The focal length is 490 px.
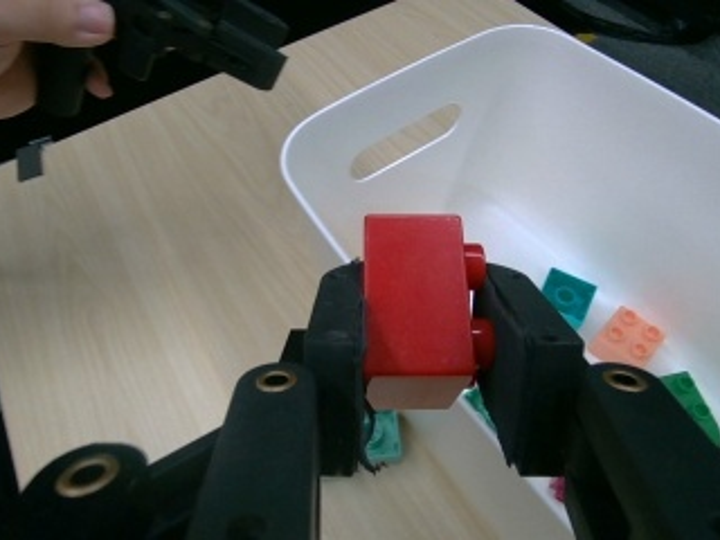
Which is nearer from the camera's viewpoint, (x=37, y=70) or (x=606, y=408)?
(x=606, y=408)

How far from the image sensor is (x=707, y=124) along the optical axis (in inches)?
8.87

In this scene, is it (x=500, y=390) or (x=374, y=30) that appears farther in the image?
(x=374, y=30)

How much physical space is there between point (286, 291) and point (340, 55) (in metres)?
0.290

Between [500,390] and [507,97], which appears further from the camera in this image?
[507,97]

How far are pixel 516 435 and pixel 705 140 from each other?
0.749 feet

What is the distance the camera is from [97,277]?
0.385 metres

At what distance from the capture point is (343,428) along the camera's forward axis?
76 mm

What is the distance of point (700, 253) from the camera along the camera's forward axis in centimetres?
26.3

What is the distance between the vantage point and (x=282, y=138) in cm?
45.5

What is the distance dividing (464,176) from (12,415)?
0.350m

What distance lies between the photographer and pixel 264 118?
0.472 meters

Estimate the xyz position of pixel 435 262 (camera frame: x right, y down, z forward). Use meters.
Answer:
(0.015, -0.002, 0.095)

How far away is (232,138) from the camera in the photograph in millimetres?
460

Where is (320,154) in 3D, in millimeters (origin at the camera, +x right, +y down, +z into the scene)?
(-20, -61, 259)

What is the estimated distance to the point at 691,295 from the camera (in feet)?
0.919

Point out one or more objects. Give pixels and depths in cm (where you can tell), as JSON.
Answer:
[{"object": "orange brick", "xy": [626, 334], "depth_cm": 29.7}, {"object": "red brick", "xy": [415, 309], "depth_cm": 9.1}, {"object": "green brick", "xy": [691, 399]}, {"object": "teal brick", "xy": [570, 295], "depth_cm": 31.9}]

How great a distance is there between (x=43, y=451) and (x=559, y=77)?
390mm
